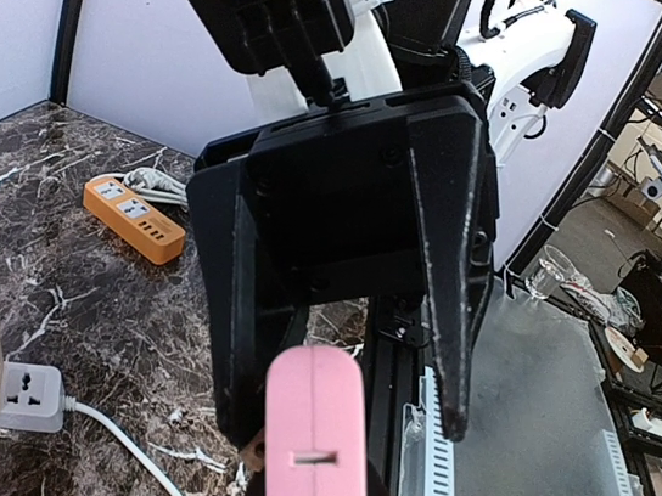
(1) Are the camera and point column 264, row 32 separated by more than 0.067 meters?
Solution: Yes
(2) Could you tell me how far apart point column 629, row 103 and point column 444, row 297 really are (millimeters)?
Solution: They're about 744 millimeters apart.
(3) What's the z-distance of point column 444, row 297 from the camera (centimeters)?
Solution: It's roughly 8.4 centimeters from the lens.
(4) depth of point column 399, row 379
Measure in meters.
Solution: 0.483 meters, roughly.
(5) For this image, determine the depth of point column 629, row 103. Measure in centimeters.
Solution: Looks like 57.1 centimeters.
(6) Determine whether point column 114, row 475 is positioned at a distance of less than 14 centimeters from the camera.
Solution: No
